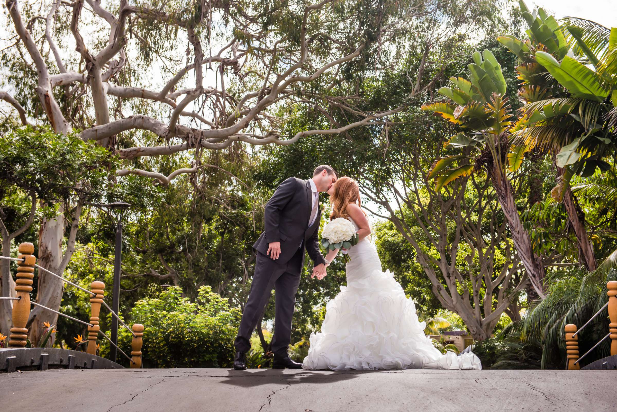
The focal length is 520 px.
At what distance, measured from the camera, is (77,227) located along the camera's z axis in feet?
41.3

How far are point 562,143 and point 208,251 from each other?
1523cm

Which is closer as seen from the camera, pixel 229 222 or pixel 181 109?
pixel 181 109

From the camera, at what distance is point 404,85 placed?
17641 millimetres

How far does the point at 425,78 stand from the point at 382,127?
310cm

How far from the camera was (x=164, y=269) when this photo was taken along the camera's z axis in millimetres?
23406

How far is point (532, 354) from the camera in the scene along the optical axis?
444 inches

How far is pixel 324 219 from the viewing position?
24.6m

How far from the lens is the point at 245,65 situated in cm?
1738

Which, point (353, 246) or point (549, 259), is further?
point (549, 259)

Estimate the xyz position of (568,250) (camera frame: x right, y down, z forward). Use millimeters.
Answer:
(7568, 1284, 15227)

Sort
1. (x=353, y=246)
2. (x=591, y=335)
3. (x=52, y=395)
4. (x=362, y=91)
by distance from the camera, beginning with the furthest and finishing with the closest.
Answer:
(x=362, y=91)
(x=591, y=335)
(x=353, y=246)
(x=52, y=395)

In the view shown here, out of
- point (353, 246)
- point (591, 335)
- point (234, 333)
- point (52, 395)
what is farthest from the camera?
point (234, 333)

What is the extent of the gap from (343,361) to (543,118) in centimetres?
780

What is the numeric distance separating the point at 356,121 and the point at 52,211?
9.53 m

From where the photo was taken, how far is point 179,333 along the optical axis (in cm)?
1119

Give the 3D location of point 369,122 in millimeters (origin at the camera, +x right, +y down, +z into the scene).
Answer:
(1909, -2609, 16344)

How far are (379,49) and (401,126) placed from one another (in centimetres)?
238

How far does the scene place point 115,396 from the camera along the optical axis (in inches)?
137

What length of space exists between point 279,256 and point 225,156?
12514mm

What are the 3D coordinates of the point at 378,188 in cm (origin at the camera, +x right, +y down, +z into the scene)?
(250, -62, 1867)

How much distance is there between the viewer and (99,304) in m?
7.73

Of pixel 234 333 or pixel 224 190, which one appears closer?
pixel 234 333
